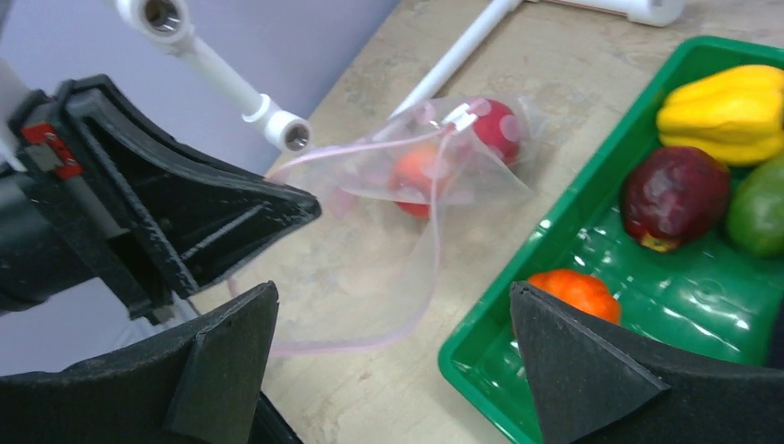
Scanning sideways across the image, starting from which edge, right or left, would the green tray at (x=698, y=293) turn up sooner?
Right.

If the robot was trying to centre the yellow pepper at (x=719, y=116), did its aim overshoot to the right?
No.

